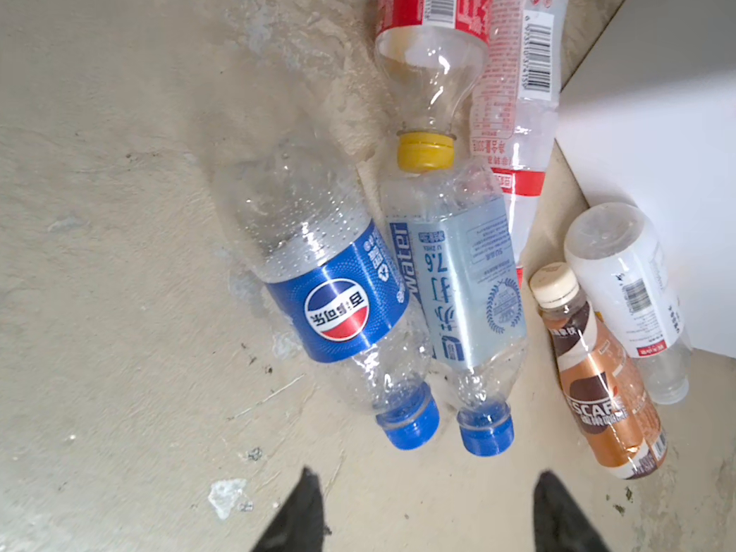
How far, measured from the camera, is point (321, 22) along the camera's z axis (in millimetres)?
244

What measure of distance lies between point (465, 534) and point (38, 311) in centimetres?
27.3

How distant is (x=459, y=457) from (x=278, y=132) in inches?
8.78

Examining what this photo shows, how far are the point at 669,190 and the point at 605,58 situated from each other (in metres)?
0.112

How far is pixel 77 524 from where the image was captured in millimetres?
215

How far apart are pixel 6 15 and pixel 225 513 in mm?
212

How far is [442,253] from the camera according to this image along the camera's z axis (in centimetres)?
23.4

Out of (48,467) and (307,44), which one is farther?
(307,44)

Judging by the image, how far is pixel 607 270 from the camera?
30.6 cm

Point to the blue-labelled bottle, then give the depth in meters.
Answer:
[342, 306], 0.201 meters

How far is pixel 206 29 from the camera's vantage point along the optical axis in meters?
0.217

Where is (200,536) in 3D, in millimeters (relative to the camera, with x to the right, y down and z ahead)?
(-73, 109, 240)

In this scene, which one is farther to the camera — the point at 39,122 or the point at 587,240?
the point at 587,240

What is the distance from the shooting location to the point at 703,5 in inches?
11.26

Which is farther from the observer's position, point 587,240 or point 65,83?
point 587,240

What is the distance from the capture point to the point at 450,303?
0.787 ft

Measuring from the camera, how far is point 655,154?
0.286 m

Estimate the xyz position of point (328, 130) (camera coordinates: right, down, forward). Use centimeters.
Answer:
(-2.0, -7.3, 25.1)

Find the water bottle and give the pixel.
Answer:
[457, 284]
